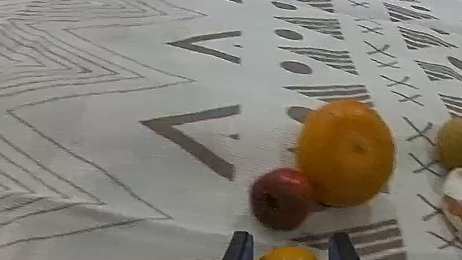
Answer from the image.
Q: Which has the shorter real-world length, the small red fruit seen at (281, 195) or the small orange fruit seen at (347, 150)?
A: The small red fruit.
Q: Which direction must the small yellow fruit seen at (460, 142) be moved, horizontally, to be centred in the photograph?
A: Left.
Q: For moving the small red fruit seen at (281, 195) to the small orange fruit seen at (347, 150), state the direction in the image: up or down.
A: Up.
Q: quick one: does the small red fruit seen at (281, 195) move right or left to get to the small yellow fruit seen at (460, 142)?
A: Right.
Q: Which direction, right or left, gets the small orange fruit seen at (347, 150) over to the small yellow fruit seen at (460, 142)?
A: Right.
Q: If you start at the small red fruit seen at (281, 195) and move toward the small yellow fruit seen at (460, 142) in the picture, do you go down or up?
A: Up.
